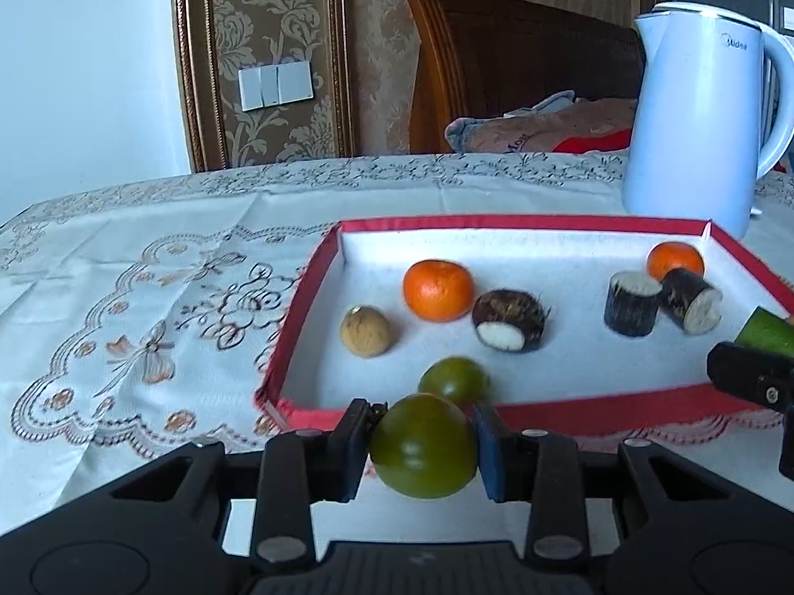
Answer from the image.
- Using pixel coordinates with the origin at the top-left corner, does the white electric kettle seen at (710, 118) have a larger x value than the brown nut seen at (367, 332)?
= yes
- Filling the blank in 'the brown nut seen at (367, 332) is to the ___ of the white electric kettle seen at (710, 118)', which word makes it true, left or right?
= left
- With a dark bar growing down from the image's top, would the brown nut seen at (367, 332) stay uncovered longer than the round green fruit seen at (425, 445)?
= no
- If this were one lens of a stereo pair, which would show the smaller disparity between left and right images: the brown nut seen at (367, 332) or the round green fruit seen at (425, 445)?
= the brown nut
